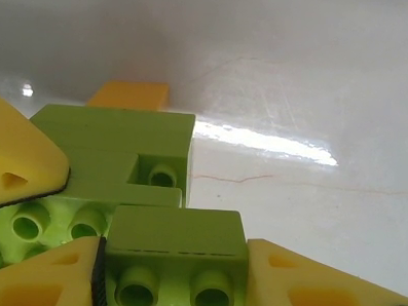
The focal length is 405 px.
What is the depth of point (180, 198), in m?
0.109
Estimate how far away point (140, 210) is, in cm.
9.5
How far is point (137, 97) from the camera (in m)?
0.184
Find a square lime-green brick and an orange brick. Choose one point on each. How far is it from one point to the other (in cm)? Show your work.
Square lime-green brick: at (173, 243), depth ~ 8.5 cm
Orange brick: at (130, 95), depth ~ 18.7 cm
Offset in the image plane ~ 4.1 cm
Depth offset = 18.7 - 8.5 = 10.2 cm
Distance = sqrt(offset in the image plane**2 + depth offset**2) = sqrt(4.1**2 + 10.2**2) = 11.0 cm
